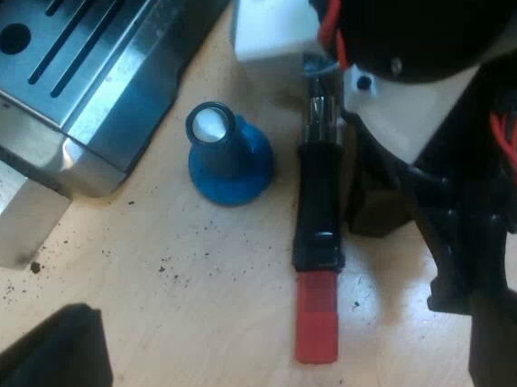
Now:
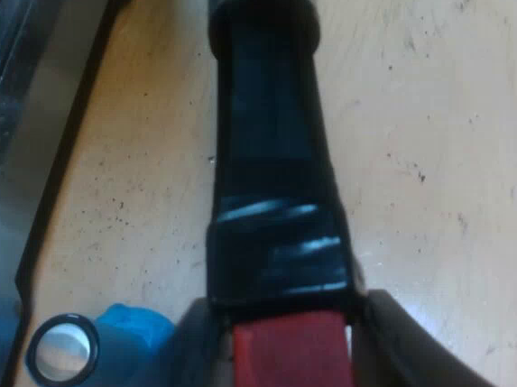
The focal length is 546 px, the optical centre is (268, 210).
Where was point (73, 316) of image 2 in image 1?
[221, 104]
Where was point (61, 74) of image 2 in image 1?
out of view
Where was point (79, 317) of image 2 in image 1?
[225, 106]
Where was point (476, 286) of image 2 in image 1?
hidden
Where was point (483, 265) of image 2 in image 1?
hidden
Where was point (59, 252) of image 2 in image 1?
[205, 65]
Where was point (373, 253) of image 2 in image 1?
hidden
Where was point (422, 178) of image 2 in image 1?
hidden
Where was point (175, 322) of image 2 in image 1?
[271, 143]
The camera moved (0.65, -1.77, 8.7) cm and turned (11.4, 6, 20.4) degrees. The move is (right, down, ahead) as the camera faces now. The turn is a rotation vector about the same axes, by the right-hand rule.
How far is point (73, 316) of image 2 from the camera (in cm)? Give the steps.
Match in image 1: (221, 104)
Lens distortion: small
With the camera's turn undone = (221, 104) rotated by (-11.4, -6, -20.4) degrees = (150, 244)
Disparity in x = 150 - 73 = 77 px
Pixels from centre = 150 - 268 = -118 px
Depth = (focal length * move right - pixels from centre * move ahead) / disparity = (546 * 0.65 - (-118) * 8.7) / 77 = (354.9 - (-1026.6)) / 77 = 1381.5 / 77 = 17.9 cm
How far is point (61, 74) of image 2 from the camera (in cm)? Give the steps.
Match in image 1: out of view, so can't triangulate
Estimated depth: about 25.3 cm
